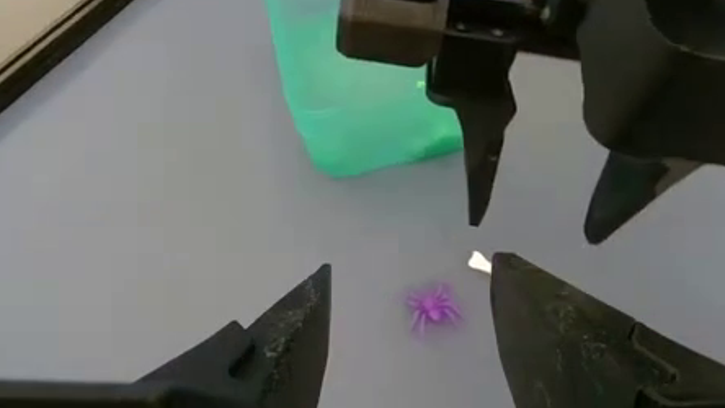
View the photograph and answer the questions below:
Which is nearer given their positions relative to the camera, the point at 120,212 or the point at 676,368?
the point at 676,368

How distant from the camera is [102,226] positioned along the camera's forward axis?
32.3cm

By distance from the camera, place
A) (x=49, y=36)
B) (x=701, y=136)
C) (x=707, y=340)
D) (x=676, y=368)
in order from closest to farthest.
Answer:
(x=676, y=368), (x=701, y=136), (x=707, y=340), (x=49, y=36)

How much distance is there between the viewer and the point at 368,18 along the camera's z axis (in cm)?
16.2

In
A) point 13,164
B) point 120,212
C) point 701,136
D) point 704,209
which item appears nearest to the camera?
point 701,136

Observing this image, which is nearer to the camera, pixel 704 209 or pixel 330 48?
pixel 704 209

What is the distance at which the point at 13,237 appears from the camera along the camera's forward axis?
1.059 ft

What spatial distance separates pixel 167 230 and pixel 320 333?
0.26 m

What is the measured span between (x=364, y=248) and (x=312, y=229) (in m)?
0.03

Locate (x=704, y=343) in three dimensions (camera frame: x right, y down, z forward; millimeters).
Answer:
(168, 69, 264)

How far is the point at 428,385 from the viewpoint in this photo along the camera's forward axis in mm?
259

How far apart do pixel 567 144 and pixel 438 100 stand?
0.611ft

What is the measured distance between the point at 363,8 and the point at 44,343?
25.0 centimetres

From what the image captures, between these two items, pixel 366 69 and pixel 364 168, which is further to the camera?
pixel 366 69

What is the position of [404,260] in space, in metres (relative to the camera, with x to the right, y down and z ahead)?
(0.023, 0.031, 0.298)

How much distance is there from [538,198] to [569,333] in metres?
0.26

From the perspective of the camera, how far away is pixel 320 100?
370 millimetres

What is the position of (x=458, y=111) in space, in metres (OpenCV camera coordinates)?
(0.033, -0.033, 0.186)

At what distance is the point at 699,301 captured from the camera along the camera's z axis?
0.28 meters

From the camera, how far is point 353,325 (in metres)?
0.28

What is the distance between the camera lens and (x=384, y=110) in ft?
0.93

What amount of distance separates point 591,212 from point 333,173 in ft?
0.50

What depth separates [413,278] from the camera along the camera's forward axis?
29.2 centimetres
